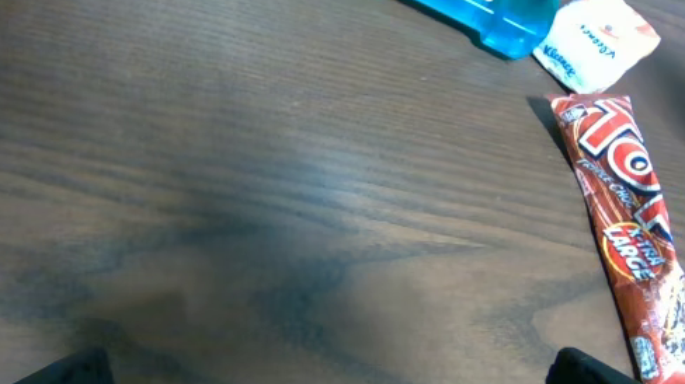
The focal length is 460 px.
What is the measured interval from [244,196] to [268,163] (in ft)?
0.067

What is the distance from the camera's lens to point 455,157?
0.800 feet

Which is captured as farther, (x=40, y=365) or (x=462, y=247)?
(x=462, y=247)

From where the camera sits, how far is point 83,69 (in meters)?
0.202

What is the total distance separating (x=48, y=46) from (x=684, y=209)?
35.6 cm

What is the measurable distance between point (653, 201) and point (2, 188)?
296mm

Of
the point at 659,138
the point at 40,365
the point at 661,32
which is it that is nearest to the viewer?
the point at 40,365

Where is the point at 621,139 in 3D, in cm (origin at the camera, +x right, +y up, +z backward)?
(14.6, 2.7, -24.4)

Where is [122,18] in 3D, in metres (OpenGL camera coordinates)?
(-0.106, 0.084, -0.219)

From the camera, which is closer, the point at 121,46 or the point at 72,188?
the point at 72,188

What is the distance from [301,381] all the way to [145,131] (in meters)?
0.126

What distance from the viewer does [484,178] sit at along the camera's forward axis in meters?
0.244

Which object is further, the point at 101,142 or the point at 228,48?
the point at 228,48

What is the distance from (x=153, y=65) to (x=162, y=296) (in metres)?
0.110

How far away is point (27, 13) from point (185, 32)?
0.070 metres

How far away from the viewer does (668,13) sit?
36.9 centimetres

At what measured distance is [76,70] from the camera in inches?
7.90

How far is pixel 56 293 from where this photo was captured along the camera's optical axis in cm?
16.2

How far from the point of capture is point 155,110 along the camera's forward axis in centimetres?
20.4

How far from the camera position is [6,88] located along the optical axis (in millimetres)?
187

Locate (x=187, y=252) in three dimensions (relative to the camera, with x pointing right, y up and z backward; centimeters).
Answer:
(-6.3, -2.5, -18.2)

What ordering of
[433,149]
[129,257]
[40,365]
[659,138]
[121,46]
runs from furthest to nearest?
[659,138] > [433,149] > [121,46] > [129,257] > [40,365]

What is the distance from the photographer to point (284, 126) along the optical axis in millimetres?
220
